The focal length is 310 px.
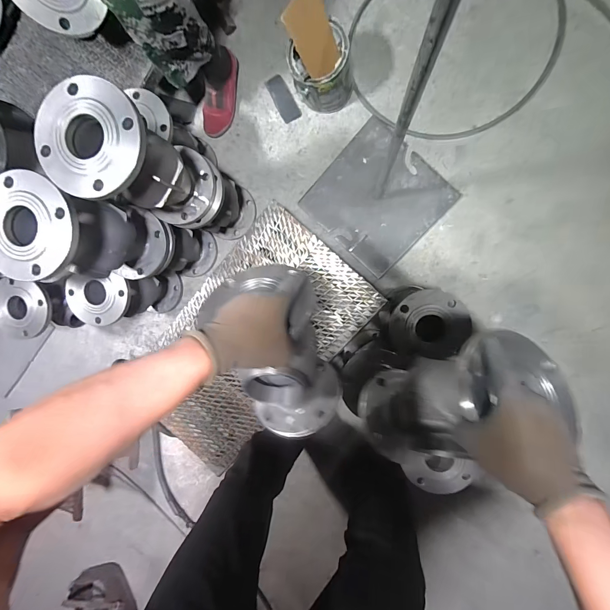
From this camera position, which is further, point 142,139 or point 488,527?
point 488,527

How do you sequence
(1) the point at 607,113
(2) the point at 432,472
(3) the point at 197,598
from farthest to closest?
(1) the point at 607,113 > (2) the point at 432,472 > (3) the point at 197,598

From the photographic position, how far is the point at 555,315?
3.017 ft

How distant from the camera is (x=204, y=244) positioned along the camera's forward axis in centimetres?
102.9

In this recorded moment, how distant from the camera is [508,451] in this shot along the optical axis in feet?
0.996

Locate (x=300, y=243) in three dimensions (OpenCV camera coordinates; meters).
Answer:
(-0.013, -0.158, 0.799)

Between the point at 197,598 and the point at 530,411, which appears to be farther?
the point at 197,598

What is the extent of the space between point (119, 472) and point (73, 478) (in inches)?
45.42

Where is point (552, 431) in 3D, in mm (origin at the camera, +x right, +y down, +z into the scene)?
(229, 117, 286)

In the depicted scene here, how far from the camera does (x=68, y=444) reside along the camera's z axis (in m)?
0.236

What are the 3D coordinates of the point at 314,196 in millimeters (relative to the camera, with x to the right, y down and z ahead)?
(31, -341, 973)

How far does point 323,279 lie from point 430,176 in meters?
0.463

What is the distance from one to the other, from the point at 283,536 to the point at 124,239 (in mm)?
1056

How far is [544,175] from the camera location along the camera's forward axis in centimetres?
88.7

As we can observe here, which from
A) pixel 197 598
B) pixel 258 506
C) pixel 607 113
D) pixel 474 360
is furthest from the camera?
pixel 607 113

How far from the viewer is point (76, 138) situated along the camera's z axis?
491 millimetres

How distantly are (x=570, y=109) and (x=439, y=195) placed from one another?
0.398m

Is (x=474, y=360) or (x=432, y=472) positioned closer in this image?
(x=474, y=360)

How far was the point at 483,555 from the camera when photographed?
104.2 cm

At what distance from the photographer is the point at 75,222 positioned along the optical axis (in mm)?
504

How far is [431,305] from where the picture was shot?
2.277 feet

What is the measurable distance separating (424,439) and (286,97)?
39.88 inches

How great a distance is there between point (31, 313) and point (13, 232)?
44.9cm
